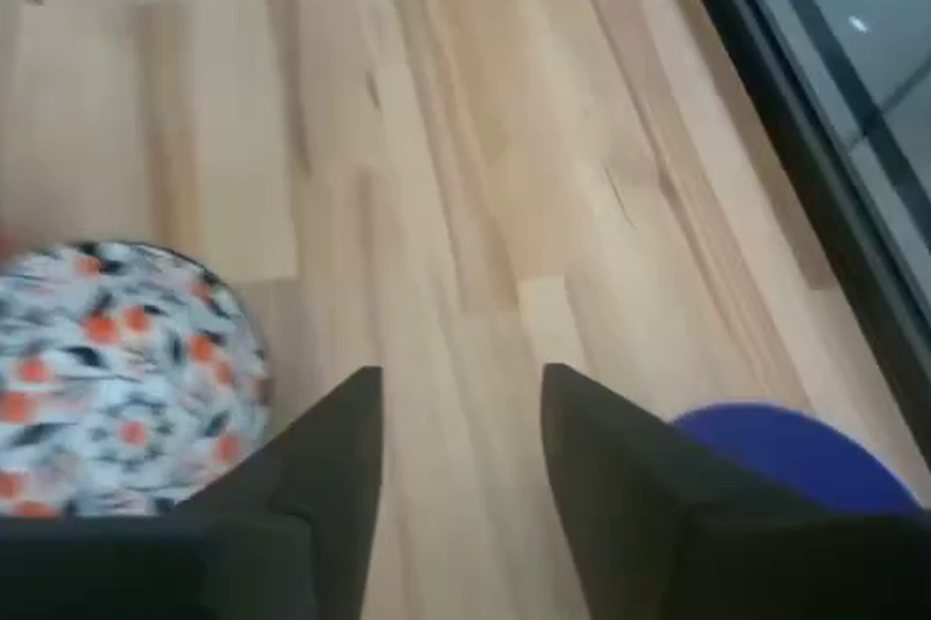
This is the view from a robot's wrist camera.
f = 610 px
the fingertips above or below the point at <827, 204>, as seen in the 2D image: Below
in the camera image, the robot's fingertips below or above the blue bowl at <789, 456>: Above
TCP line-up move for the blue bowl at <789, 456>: Right 131 millimeters, then down 82 millimeters
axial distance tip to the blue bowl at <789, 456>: 93 millimeters
